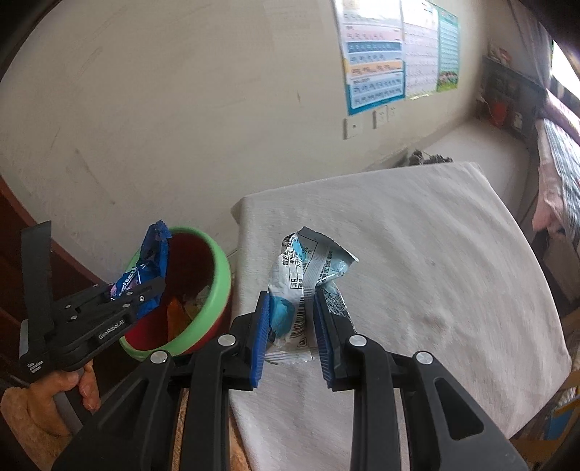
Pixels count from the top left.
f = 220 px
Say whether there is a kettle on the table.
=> No, there is no kettle on the table.
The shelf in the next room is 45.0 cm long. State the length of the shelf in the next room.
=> The shelf in the next room is 45.0 cm long.
Which is farther out, the bin near (218, 268) or point (182, 349)?
=> The bin near (218, 268) is further.
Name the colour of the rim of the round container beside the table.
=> The rim is green.
Estimate depth: the blue wrapper near (154, 254). I need it in cm.
=> Around 20.2 cm.
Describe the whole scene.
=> Black gripper fingers reach over a pale, mostly bare table, with a shiny blue and silver crumpled wrapper between them. To the left, another black gripper holds a dark blue wrapper by a round container with a green rim and red interior, and a person's hand is visible below it. Printed sheets hang on the light wall behind, and patterned fabric is visible at the right.
